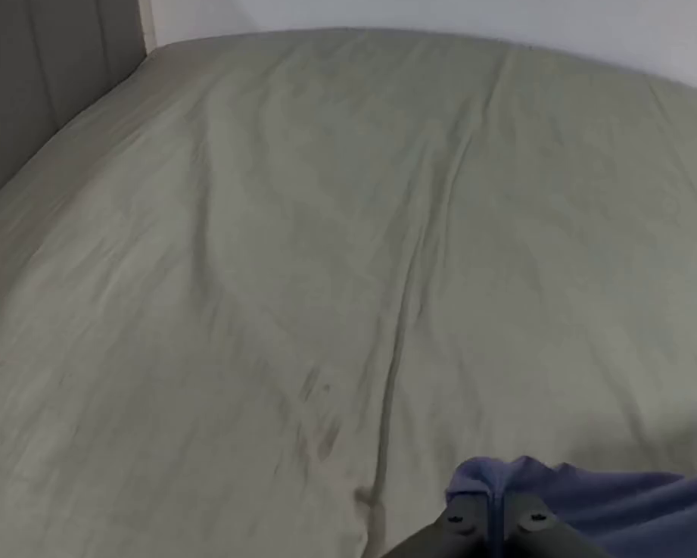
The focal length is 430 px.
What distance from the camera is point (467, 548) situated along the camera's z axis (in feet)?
0.238

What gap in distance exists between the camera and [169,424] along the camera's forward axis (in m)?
0.242

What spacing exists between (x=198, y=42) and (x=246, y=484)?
2.874 ft

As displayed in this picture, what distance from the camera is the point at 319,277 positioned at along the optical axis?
314 millimetres

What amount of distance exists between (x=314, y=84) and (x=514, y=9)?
440 millimetres

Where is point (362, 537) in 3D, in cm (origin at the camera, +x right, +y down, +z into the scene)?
(0.0, 12.7, 19.1)

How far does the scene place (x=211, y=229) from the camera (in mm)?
361

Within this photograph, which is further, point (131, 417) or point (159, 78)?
point (159, 78)

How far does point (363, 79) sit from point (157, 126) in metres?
0.288

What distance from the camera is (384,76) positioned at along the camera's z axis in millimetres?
596

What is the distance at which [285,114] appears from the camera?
50.7 cm

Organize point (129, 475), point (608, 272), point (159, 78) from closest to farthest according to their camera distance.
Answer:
point (129, 475) → point (608, 272) → point (159, 78)

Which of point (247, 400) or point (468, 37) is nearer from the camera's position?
point (247, 400)

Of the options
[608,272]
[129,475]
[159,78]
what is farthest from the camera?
[159,78]

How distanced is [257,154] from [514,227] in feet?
0.880

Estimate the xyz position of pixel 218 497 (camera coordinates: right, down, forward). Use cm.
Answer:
(-7.7, 11.2, 21.0)

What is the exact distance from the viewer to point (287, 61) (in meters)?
0.663

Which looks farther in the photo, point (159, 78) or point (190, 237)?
point (159, 78)

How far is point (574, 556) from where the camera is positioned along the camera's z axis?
61mm

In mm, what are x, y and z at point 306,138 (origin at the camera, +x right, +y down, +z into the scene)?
(-52, -150, 460)

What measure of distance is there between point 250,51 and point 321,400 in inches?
27.26

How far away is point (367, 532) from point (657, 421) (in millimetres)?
192

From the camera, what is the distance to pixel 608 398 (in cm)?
22.7
